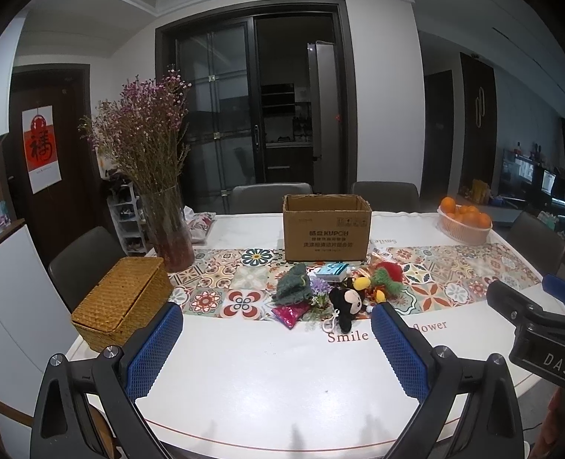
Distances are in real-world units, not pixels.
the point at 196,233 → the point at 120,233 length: 1622 millimeters
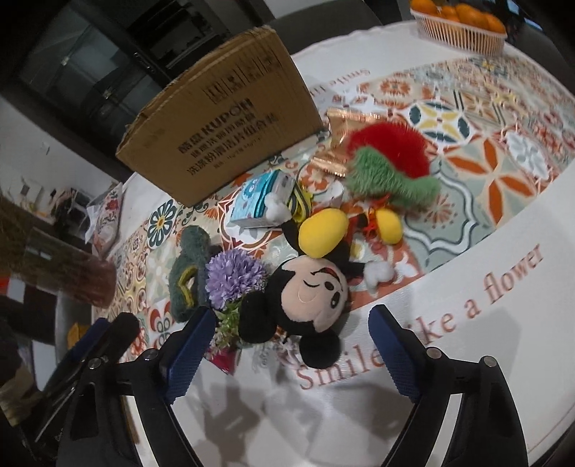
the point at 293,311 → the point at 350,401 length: 103 millimeters
